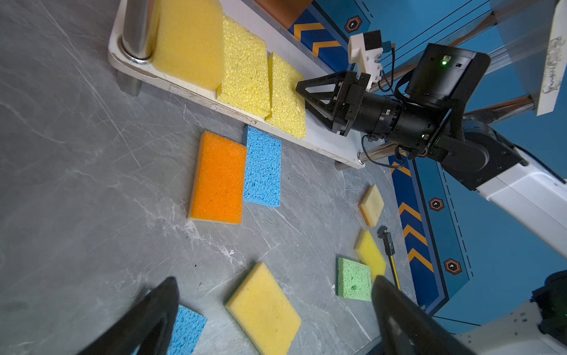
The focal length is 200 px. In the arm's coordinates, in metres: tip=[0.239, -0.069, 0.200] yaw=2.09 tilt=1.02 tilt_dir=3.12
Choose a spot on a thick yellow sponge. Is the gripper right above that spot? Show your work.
Thick yellow sponge: at (258, 305)
Spot straight below the gripper: (168, 268)
Error right in the picture ≈ 0.117 m
Error up in the picture ≈ -0.047 m
Picture right, in the arm's axes = (cos(yaw), sin(yaw)) = (cos(2.09), sin(2.09)) = (-0.496, 0.868)
Picture up, in the arm's axes = (-sin(yaw), cos(yaw)) = (-0.868, -0.496)
Move = error right × picture right + error up × picture up = 0.117 × (-0.496, 0.868) + (-0.047) × (-0.868, -0.496) = (-0.017, 0.125) m
Target = tip + move = (0.239, -0.069) + (-0.017, 0.125) = (0.222, 0.056) m
Length of the move = √((-0.017)² + 0.125²) = 0.126 m
Lined up (within 0.02 m)? 0.126 ≥ 0.02, so no
